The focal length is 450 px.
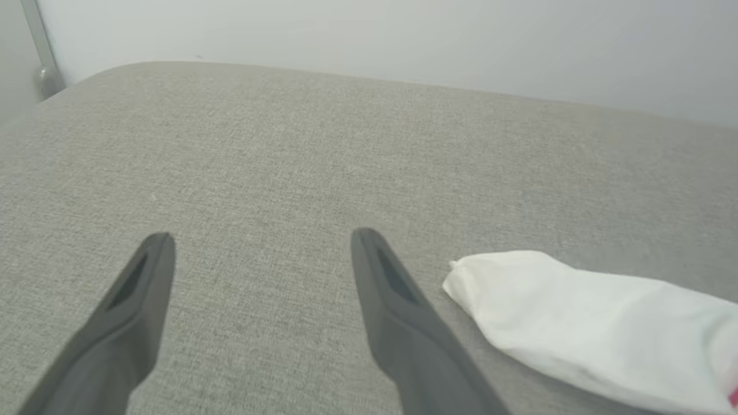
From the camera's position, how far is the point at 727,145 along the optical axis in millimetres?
370

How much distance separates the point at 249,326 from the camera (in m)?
0.189

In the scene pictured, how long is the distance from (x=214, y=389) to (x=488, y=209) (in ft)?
0.580

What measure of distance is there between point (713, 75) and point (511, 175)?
44.0 centimetres

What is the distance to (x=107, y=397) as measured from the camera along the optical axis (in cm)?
6.6

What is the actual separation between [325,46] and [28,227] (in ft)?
1.574

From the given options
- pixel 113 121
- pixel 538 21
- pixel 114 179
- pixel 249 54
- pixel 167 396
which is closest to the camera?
pixel 167 396

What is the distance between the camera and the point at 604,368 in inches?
6.83

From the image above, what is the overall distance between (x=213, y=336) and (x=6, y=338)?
0.092m

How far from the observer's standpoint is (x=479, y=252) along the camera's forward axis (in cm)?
23.8

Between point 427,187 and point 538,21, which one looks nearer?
point 427,187

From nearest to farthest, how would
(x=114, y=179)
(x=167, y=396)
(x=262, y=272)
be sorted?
1. (x=167, y=396)
2. (x=262, y=272)
3. (x=114, y=179)

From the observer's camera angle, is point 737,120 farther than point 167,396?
Yes

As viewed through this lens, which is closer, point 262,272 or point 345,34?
point 262,272

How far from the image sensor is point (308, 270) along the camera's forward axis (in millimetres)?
217

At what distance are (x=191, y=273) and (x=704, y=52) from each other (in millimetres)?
626

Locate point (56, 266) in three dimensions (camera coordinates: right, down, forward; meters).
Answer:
(-0.156, 0.030, 0.200)

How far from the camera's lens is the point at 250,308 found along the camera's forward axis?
0.643ft

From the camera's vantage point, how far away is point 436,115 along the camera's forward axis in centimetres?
37.2

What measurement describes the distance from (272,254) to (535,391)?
128 millimetres

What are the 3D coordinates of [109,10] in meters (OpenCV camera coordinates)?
(-0.394, -0.306, 0.624)

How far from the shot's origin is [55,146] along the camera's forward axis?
0.288 meters

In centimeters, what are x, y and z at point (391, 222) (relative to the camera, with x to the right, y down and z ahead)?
(1.2, 0.8, 25.0)
